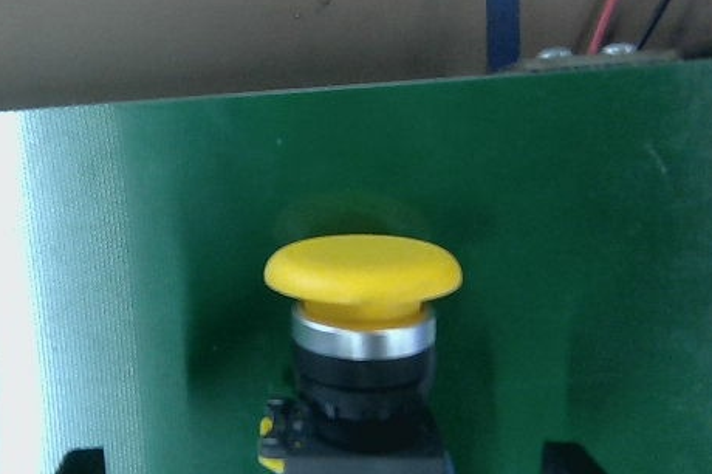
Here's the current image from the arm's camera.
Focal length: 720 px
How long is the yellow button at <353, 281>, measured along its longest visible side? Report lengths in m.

Best guess, 0.042 m.

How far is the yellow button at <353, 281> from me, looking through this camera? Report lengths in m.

Close to 0.147 m.

